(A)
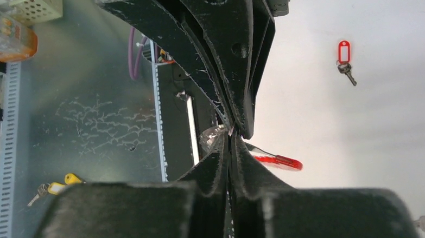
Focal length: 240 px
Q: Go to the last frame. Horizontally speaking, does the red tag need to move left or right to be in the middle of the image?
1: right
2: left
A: 2: left
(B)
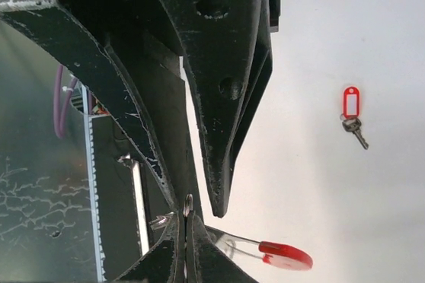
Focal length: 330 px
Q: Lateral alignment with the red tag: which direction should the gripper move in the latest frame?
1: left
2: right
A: 2: right
